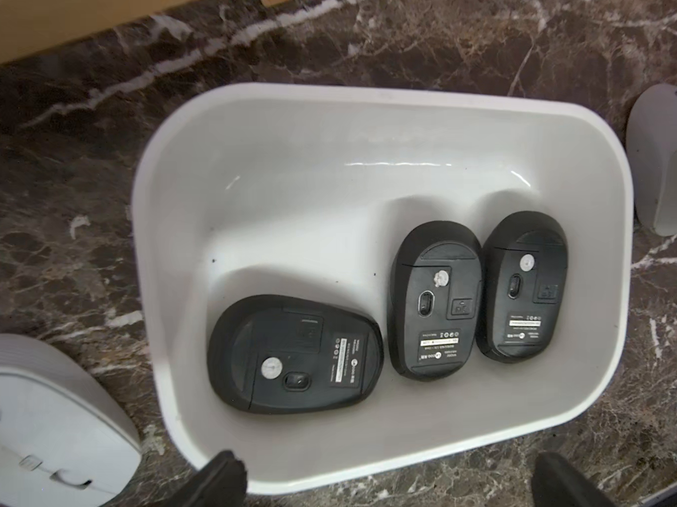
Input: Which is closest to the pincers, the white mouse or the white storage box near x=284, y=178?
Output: white storage box
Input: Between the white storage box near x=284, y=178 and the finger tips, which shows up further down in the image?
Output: the finger tips
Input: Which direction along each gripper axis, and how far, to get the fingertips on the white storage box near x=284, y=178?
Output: left: 0.060 m, up: 0.050 m, forward: 0.134 m
